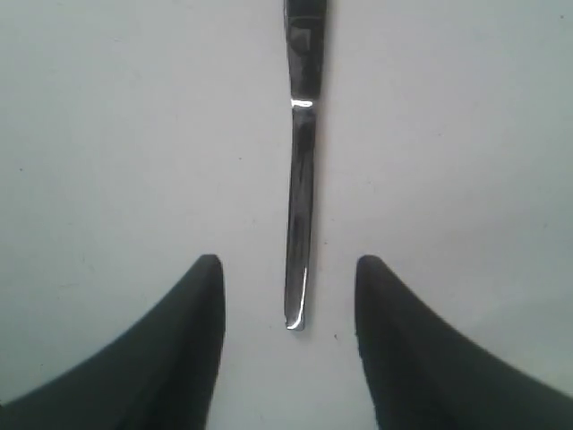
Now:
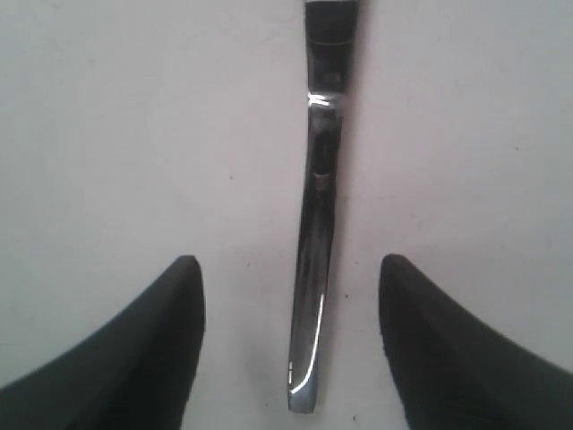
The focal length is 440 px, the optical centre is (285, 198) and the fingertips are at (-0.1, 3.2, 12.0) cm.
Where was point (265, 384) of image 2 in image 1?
[267, 312]
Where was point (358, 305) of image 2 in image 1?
[336, 249]
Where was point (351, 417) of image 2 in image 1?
[333, 335]
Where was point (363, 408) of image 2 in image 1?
[342, 330]
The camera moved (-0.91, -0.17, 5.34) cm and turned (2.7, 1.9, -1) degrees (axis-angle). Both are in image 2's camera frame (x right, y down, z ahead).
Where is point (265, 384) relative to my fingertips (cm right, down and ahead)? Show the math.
Same point in image 1: (267, 312)
Lens distortion: small
With the camera's turn undone = (267, 312) rotated by (-2.7, -1.9, 1) degrees = (250, 334)
Disparity in y = 334 - 384 = -50 px
Pixels from centre = 334 - 198 = 136 px
Depth = (focal length · move down - pixels from centre · move ahead) / disparity = (440 · (-0.17) - 136 · 5.34) / (-50) = (-74.8 - 726.24) / (-50) = -801.04 / (-50) = 16.0 cm
Right of the camera = (x - centre x) · depth / focal length = (265 - 285) · 16.0 / 440 = -0.7 cm
Down from the camera = (y - centre y) · depth / focal length = (384 - 198) · 16.0 / 440 = 6.8 cm
From the fingertips = (right, down, depth) - fingertips = (-0.7, 6.8, 16.0) - (-0.1, 3.2, 12.0) = (-0.6, 3.6, 4.0) cm
Between the fingers? no
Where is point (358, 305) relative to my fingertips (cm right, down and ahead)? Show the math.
Same point in image 1: (336, 249)
Lens distortion: small
With the camera's turn undone = (336, 249) rotated by (-2.7, -1.9, 1) degrees = (320, 271)
Disparity in x = 320 - 358 = -38 px
Pixels from centre = 320 - 285 = 35 px
Depth = (focal length · move right - pixels from centre · move ahead) / disparity = (440 · (-0.91) - 35 · 5.34) / (-38) = (-400.4 - 186.9) / (-38) = -587.3 / (-38) = 15.5 cm
Right of the camera = (x - centre x) · depth / focal length = (358 - 285) · 15.5 / 440 = 2.6 cm
Down from the camera = (y - centre y) · depth / focal length = (305 - 198) · 15.5 / 440 = 3.8 cm
From the fingertips = (right, down, depth) - fingertips = (2.6, 3.8, 15.5) - (-0.1, 3.2, 12.0) = (2.7, 0.6, 3.5) cm
Between the fingers? no
